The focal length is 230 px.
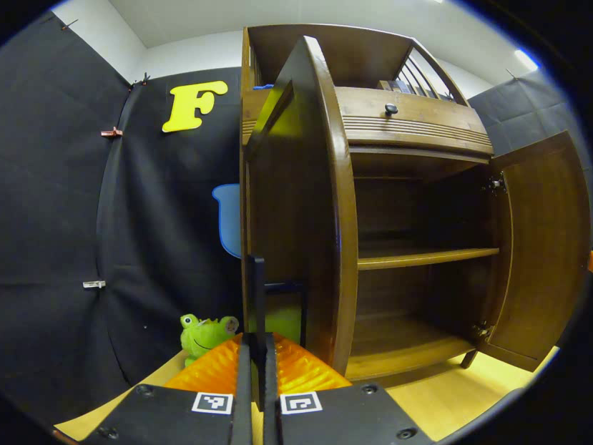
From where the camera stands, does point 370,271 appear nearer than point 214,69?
Yes

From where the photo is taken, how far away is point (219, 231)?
0.81m

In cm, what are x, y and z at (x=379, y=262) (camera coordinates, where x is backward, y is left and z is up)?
(-35.8, -14.0, -7.3)

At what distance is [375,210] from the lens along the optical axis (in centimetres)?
73.9

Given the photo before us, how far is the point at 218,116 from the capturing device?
838 mm

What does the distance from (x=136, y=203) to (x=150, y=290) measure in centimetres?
41.0

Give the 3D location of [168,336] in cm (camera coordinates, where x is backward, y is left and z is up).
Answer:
(-75.5, 52.7, -56.6)

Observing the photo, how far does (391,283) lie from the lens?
0.74 metres

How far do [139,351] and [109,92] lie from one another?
1.38m

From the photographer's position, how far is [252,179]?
368mm

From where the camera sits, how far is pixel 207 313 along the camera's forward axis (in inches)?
31.80

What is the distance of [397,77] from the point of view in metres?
0.71

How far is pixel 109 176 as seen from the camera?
68.6cm

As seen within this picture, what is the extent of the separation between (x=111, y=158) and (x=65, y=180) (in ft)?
0.94

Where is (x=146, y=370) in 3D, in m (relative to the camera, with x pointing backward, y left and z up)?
(-0.675, 0.655, -0.795)

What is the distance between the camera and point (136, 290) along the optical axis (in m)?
0.72

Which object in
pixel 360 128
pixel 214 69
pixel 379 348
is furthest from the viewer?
pixel 214 69

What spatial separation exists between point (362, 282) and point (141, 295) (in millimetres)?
854

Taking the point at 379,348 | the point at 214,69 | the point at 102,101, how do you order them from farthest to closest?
the point at 214,69 → the point at 102,101 → the point at 379,348

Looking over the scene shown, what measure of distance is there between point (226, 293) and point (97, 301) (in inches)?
21.20

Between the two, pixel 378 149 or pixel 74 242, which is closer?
pixel 378 149

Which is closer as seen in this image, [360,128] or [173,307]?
[360,128]

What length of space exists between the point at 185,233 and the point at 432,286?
0.95m
